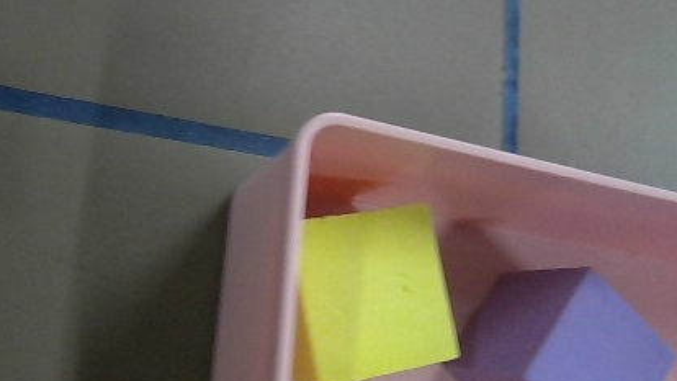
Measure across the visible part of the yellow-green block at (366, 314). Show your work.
Physical span ≈ 6.2 cm
Edge pixels: (347, 215), (379, 375)
Span in pixels = √((379 - 347)² + (375 - 215)²) = 163 px
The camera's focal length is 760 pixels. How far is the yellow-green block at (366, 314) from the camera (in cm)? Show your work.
Depth = focal length · physical span / span in pixels = 760 · 6.2 / 163 = 28.9 cm
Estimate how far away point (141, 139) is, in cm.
32.7
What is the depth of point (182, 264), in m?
0.325
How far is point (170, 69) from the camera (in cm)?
33.7
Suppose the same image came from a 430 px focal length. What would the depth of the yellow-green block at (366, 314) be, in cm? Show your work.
Depth = focal length · physical span / span in pixels = 430 · 6.2 / 163 = 16.4 cm
